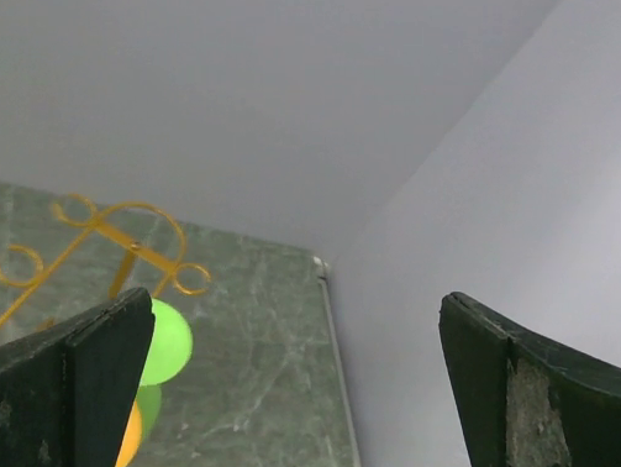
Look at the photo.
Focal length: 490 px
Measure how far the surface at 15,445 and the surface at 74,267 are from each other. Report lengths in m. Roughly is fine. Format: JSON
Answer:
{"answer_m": 0.75}
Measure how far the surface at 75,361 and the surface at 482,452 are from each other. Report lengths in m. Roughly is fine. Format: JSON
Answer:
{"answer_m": 0.09}
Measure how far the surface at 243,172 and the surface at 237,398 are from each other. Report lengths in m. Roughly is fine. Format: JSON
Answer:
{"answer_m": 0.37}
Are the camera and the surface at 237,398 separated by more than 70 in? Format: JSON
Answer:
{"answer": false}
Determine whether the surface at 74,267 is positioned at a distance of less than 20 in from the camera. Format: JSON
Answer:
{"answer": false}
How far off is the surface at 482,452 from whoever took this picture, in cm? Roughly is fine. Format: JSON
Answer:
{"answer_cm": 11}
